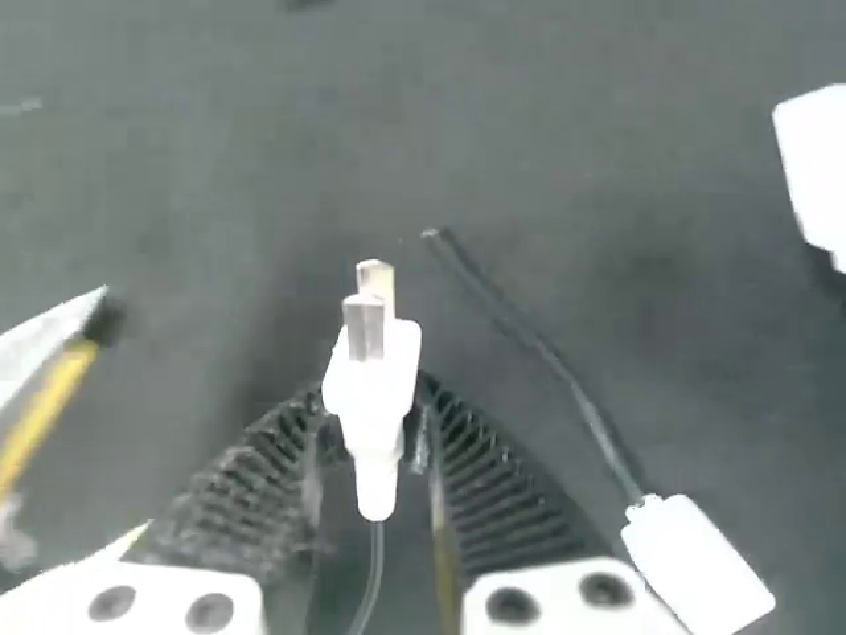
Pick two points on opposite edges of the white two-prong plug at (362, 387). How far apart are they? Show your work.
Real size ≈ 1.7 cm
Endpoints: (324, 381), (413, 397)
Apparent size = √((413 - 324)² + (397 - 381)²) = 90 px
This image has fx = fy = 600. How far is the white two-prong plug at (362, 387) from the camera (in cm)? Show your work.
Depth = focal length · real size / apparent size = 600 · 1.7 / 90 = 11.3 cm
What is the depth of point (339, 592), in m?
0.252
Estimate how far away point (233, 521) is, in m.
0.086
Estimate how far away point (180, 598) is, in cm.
7.1
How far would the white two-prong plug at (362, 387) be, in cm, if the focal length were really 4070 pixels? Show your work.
Depth = focal length · real size / apparent size = 4070 · 1.7 / 90 = 76.9 cm
